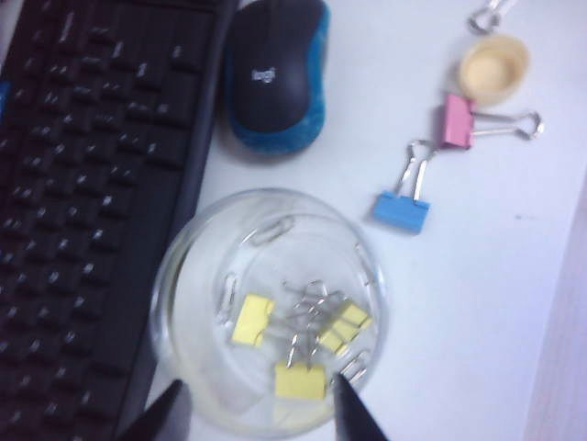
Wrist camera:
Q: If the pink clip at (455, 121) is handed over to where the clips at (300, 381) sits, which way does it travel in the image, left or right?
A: left
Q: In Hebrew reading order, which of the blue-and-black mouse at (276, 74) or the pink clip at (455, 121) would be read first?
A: the pink clip
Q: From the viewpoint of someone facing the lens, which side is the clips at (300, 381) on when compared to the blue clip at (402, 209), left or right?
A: right
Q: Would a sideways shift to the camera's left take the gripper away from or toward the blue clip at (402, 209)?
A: away from
